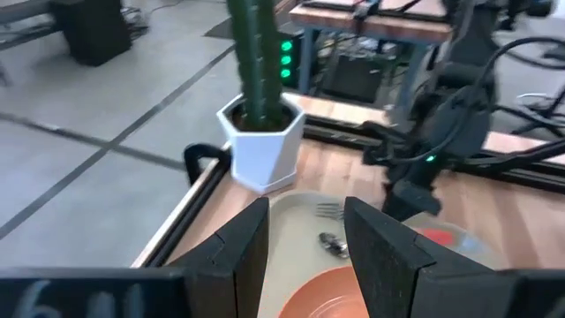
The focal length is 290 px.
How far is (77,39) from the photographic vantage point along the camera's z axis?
275.8 cm

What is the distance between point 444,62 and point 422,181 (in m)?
0.165

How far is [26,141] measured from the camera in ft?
6.616

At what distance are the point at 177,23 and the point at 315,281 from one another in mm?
4472

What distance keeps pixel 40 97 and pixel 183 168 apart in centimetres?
170.2

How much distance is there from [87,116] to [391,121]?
244.7 cm

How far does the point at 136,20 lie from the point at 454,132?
4342mm

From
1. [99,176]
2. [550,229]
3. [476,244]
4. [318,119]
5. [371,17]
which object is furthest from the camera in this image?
[99,176]

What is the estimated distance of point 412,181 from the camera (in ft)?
1.286

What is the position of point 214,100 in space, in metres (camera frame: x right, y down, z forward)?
(-0.615, -0.534, 2.493)

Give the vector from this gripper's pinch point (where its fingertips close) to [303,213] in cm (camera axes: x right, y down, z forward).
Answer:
(2.2, 7.0, 38.4)

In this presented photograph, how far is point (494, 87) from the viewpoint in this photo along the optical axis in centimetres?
36.1

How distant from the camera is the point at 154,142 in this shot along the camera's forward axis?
2.041 m

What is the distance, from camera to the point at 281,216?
1.589 feet

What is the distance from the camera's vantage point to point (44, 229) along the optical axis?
147.9 cm

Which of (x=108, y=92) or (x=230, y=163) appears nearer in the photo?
(x=230, y=163)

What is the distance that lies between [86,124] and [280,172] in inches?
89.71

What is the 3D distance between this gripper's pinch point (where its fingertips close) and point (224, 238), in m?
0.046

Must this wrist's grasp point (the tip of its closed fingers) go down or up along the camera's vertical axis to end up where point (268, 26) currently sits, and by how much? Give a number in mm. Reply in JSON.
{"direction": "up", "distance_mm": 202}

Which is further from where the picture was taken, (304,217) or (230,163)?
(230,163)

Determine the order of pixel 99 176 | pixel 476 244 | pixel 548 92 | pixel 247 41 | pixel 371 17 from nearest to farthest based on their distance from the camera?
pixel 247 41 < pixel 476 244 < pixel 371 17 < pixel 99 176 < pixel 548 92

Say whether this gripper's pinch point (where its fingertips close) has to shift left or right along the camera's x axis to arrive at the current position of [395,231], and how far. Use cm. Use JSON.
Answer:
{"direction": "right", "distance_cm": 2.0}

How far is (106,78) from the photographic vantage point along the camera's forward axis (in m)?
2.759

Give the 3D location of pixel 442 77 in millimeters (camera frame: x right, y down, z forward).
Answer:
(214, -114, 383)

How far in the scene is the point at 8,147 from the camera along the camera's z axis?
1.970 m

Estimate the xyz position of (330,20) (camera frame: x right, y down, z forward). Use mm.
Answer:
(232, -709, 1433)

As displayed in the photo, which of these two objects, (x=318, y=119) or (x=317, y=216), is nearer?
(x=317, y=216)
